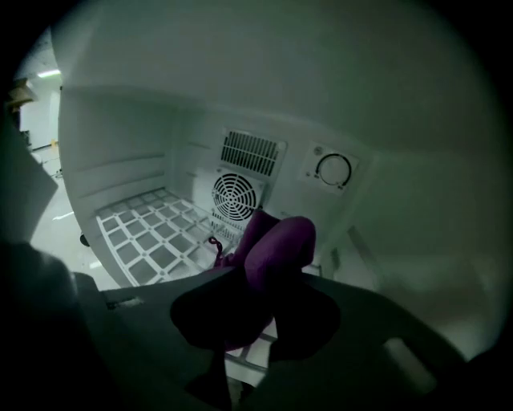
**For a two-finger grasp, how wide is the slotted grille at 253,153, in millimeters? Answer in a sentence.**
The slotted grille at 253,153 is roughly 45 millimeters across.

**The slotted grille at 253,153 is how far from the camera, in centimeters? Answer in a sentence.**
Seen from the camera, the slotted grille at 253,153 lies at a depth of 15 centimeters.

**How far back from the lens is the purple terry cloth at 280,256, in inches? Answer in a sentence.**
The depth of the purple terry cloth at 280,256 is 3 inches.

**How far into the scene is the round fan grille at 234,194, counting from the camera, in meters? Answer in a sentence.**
The round fan grille at 234,194 has a depth from the camera of 0.18 meters.

